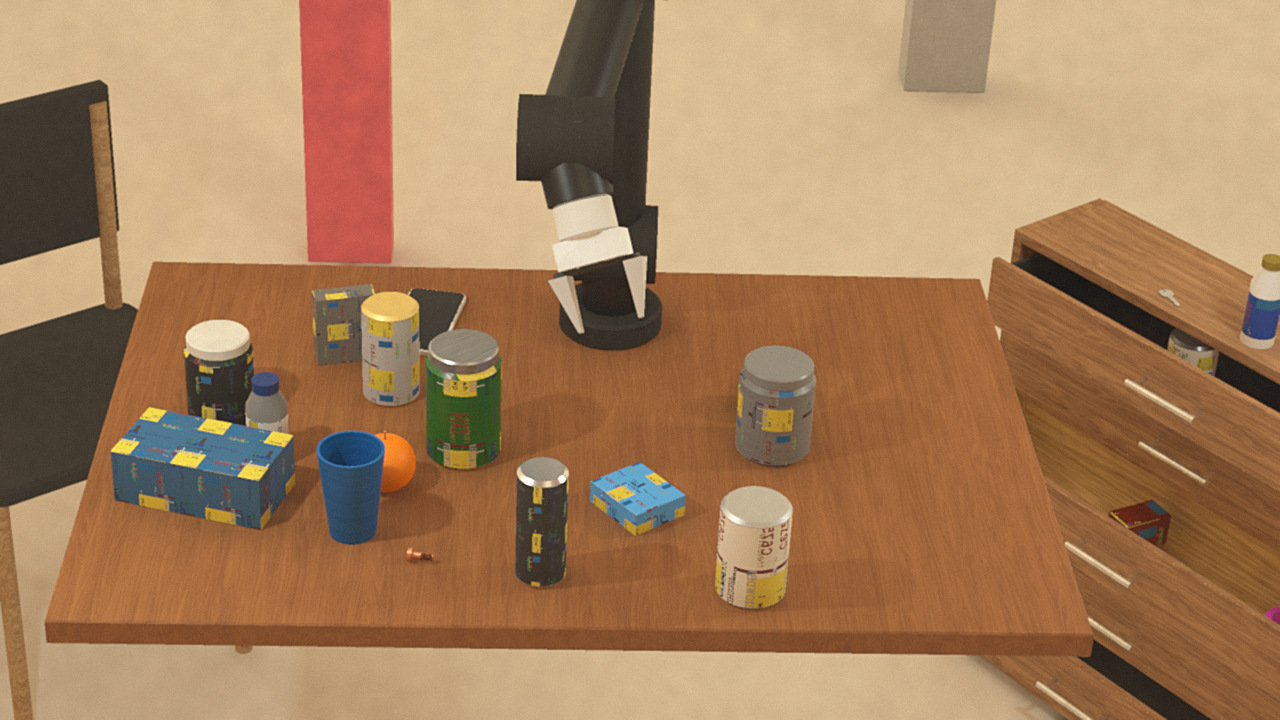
[request] need distance the box at column 637, row 498 to the can at column 390, row 349
Answer in a sentence.
[reply] The vector from the box at column 637, row 498 to the can at column 390, row 349 has a length of 1.2ft.
[request] I need to know if the surface at column 763, row 574 is closer than 20ft to the camera. Write 1 for yes and 0 for no.
[reply] 1
[request] What is the distance between the camera and the jar at column 218, row 371? Answer in a sentence.
[reply] The range from the camera to the jar at column 218, row 371 is 8.7ft.
[request] How far does the camera sit from the can at column 390, row 349? Answer in a sentence.
[reply] The camera sees the can at column 390, row 349 at a depth of 9.0ft.
[request] Please report the distance between the lens and the box at column 637, row 498. Answer in a sentence.
[reply] The estimated depth of the box at column 637, row 498 from the camera is 8.5ft.
[request] Which one's nearer, the surface at column 339, row 540 or the surface at column 444, row 289? Answer in a sentence.
[reply] Looking at the surface at column 339, row 540 and the surface at column 444, row 289, the camera sits closer to the surface at column 339, row 540.
[request] So how far away from us is the surface at column 284, row 115 in this picture? Answer in a sentence.
[reply] The range from the camera to the surface at column 284, row 115 is 18.3ft.
[request] Guess how far the surface at column 565, row 172 is from the lens. Answer in a sentence.
[reply] The surface at column 565, row 172 lies at roughly 8.5ft from the camera.
